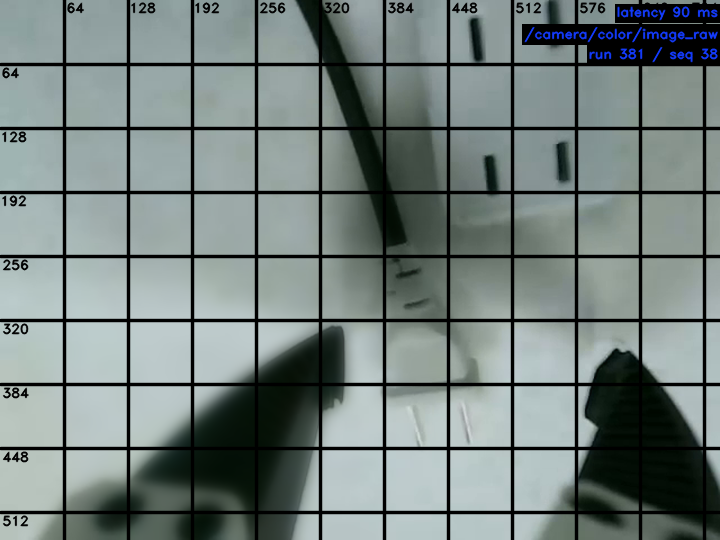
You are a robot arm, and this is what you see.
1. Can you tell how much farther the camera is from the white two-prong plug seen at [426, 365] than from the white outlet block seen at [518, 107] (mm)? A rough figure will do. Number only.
30
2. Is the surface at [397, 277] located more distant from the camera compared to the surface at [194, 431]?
yes
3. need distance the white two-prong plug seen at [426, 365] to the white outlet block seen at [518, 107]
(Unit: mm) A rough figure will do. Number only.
60
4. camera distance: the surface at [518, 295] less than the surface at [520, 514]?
yes
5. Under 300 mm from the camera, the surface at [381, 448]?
yes
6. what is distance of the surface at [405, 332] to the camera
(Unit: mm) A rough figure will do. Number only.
116
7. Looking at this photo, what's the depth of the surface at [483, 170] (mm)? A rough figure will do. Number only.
93
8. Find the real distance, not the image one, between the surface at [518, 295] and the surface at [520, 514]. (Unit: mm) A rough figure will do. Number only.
84
